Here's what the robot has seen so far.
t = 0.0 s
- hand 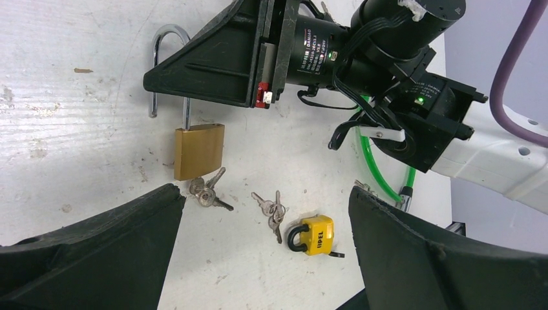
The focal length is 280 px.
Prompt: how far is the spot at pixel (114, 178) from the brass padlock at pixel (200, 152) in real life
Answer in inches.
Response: 2.9

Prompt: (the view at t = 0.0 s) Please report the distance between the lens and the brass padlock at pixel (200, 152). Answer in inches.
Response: 10.0

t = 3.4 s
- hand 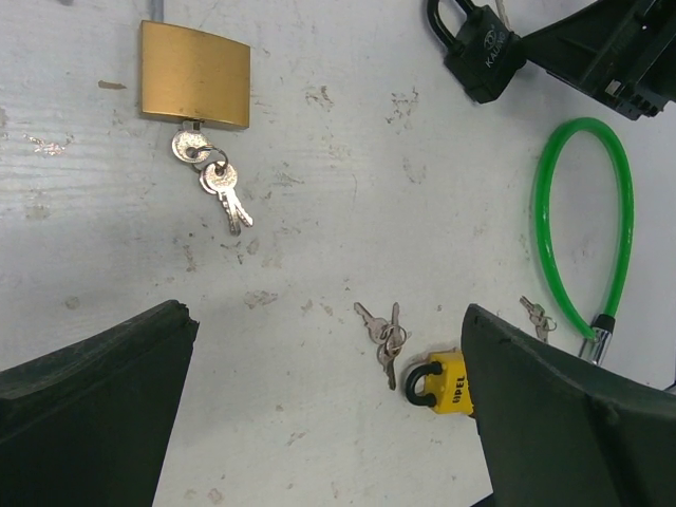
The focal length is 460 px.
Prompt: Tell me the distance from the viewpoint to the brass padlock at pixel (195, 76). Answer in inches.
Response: 9.3

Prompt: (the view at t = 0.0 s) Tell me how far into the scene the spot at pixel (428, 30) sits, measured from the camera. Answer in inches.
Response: 7.4

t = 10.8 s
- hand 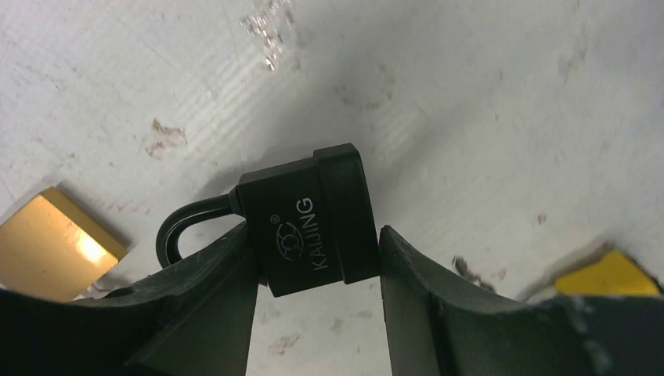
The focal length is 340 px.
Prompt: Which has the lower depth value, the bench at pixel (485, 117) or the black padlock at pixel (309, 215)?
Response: black padlock

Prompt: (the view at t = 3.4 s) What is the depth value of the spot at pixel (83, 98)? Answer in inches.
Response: 8.7

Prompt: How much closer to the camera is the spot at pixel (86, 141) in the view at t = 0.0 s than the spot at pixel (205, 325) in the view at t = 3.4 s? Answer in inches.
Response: 1.5

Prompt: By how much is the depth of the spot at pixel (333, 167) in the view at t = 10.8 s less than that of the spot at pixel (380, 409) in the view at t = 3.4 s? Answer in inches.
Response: 8.7

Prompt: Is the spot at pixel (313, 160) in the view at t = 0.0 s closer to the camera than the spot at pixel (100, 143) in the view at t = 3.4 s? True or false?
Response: false

